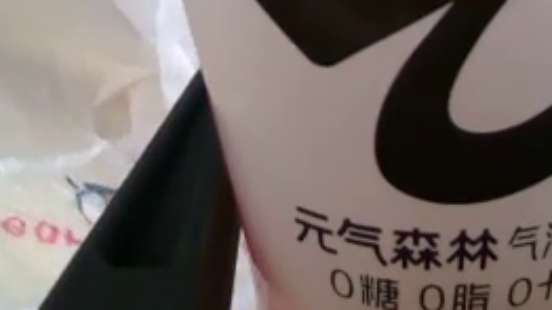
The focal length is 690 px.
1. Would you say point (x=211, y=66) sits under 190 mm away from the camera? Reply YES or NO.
YES.
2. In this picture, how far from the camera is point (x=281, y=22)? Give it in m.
0.068 m.
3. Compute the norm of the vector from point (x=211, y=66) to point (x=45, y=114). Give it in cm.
34.9 cm.
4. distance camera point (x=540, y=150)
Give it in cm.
7.0 cm.
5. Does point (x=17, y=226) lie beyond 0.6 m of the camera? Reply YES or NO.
NO.
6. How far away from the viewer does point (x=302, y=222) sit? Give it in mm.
83 mm.
